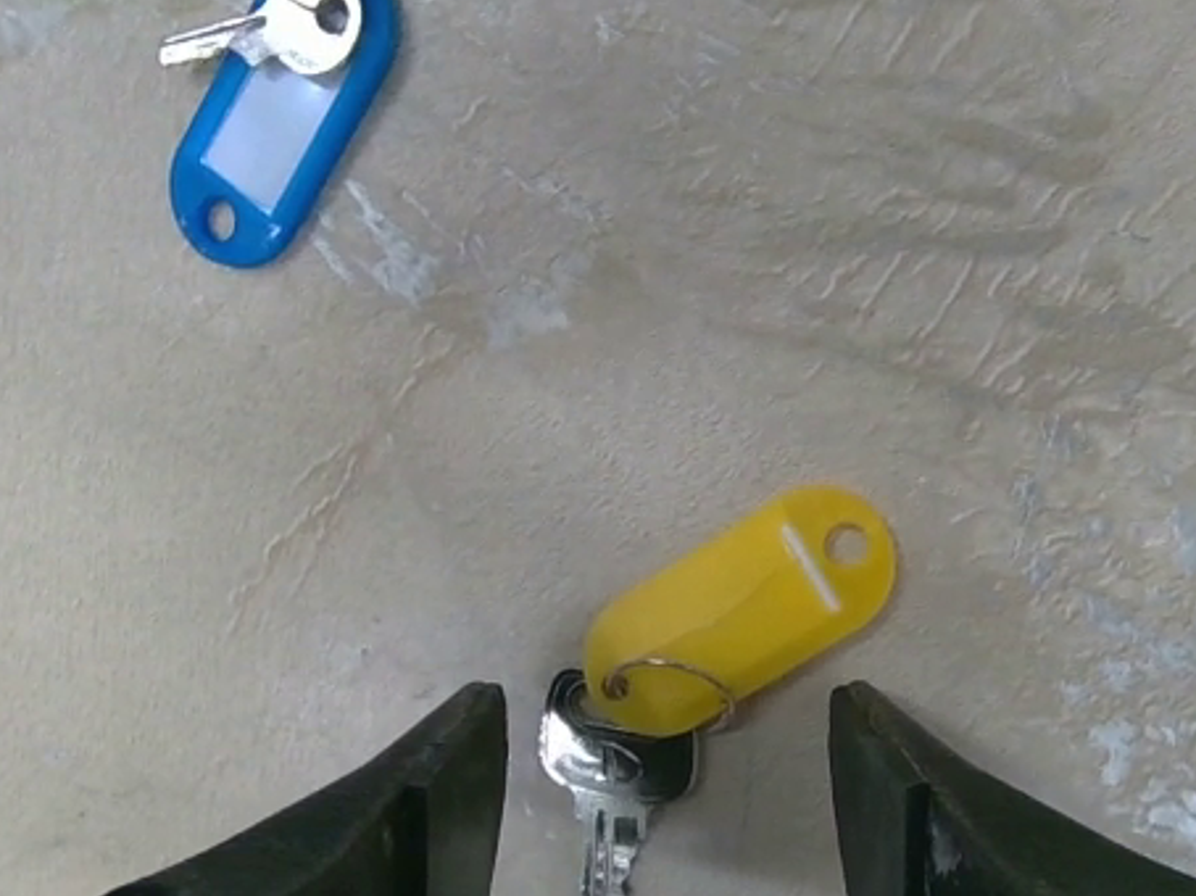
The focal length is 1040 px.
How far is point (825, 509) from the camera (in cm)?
14.7
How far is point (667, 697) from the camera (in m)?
0.152
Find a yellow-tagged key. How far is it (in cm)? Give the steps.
Pixel: (799, 578)
Edge pixels: (594, 707), (885, 521)
Size in pixels = sqrt((885 - 594)^2 + (707 - 521)^2) = 345 px
Physical size: about 5.0 cm
Distance from the camera = focal length * physical size / size in pixels = 1040 * 5.0 / 345 = 15.1 cm
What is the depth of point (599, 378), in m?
0.152
